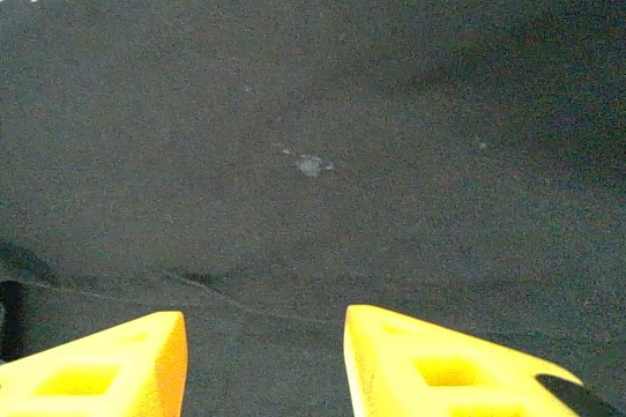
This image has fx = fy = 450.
(1) To grab the t-shirt located at (295,112), do I steer left or right?
Solution: right
(2) From the end effector's own viewpoint, up or down to point at the t-shirt located at (295,112)?
Solution: up
(3) What's the remaining forward stroke to the t-shirt located at (295,112) (centimeters)? Leave out the unit.
Solution: 9.2
